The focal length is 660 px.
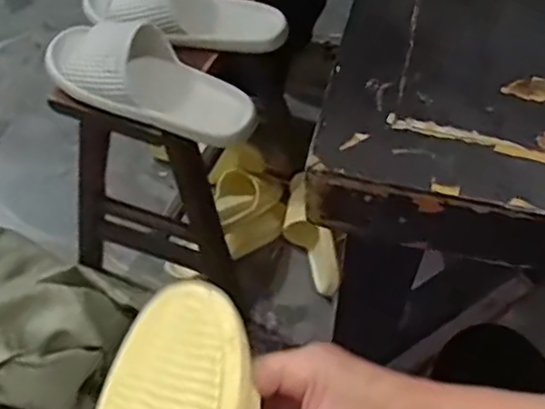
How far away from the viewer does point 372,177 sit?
349mm

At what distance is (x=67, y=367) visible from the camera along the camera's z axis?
39.71 inches

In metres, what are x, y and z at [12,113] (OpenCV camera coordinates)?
(-0.616, -0.224, 1.682)

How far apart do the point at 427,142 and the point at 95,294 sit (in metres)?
0.87

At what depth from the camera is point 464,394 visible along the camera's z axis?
1.183ft

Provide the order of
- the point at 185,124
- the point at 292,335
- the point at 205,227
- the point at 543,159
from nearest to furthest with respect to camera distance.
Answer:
1. the point at 543,159
2. the point at 185,124
3. the point at 205,227
4. the point at 292,335

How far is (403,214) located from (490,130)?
7.0 centimetres

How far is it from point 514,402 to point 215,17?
0.72 m

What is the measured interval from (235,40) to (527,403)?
0.66m

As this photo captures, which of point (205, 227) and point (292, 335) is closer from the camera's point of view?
point (205, 227)

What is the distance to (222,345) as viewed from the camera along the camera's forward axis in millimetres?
355

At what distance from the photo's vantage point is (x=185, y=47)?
908 mm

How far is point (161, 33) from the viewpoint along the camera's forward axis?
2.926 feet

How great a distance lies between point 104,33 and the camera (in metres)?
0.85

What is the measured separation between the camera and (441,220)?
0.36m

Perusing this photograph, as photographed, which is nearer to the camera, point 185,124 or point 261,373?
point 261,373

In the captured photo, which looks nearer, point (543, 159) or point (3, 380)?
point (543, 159)

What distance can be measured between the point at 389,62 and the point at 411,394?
0.635 feet

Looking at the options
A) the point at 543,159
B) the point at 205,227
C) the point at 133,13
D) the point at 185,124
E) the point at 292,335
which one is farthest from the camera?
the point at 292,335

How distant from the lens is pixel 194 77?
2.867ft

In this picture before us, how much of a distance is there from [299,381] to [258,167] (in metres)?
1.07

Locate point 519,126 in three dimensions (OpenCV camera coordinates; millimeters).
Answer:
(144, -45, 366)

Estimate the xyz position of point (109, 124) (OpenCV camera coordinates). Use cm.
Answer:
(-20.3, -10.3, 87.3)
